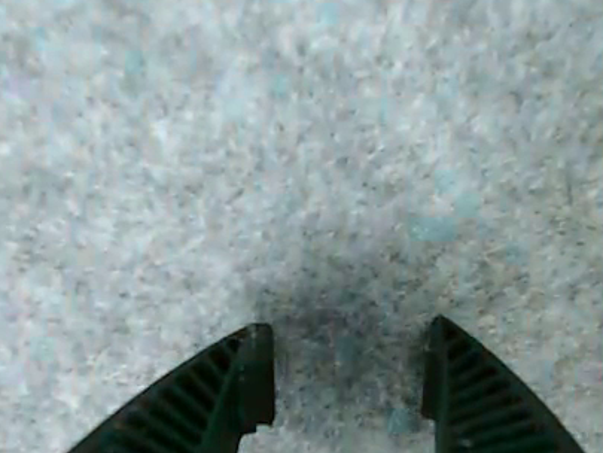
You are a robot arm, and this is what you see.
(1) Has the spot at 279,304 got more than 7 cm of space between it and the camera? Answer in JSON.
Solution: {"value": true}
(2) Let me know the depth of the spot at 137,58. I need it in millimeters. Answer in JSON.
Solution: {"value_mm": 105}
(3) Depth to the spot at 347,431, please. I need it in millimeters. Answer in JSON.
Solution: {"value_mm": 127}
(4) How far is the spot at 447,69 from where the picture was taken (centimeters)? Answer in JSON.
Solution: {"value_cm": 10.6}
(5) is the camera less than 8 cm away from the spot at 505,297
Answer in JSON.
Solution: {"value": false}
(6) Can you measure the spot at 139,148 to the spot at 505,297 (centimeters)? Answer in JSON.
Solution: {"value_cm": 6.7}
